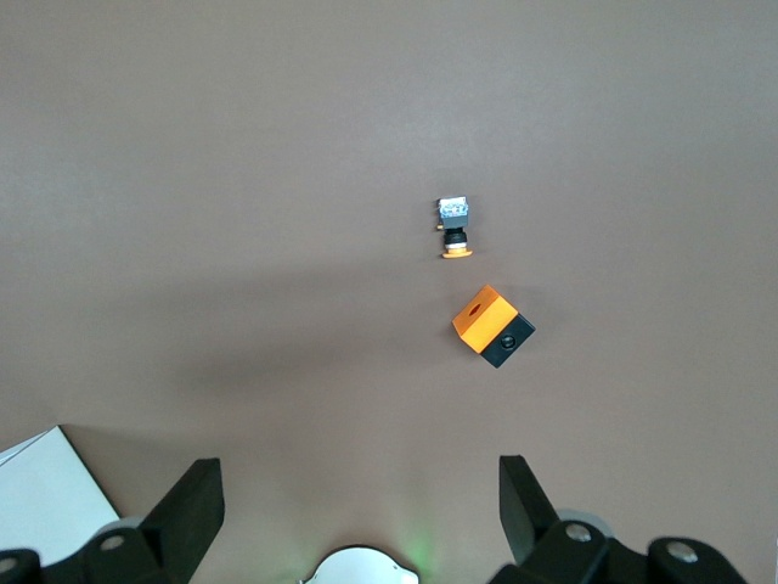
How much does the wrist need to advance for the fingertips to be even with the orange cube?
Answer:
16.1 inches
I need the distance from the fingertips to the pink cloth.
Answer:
not in this picture
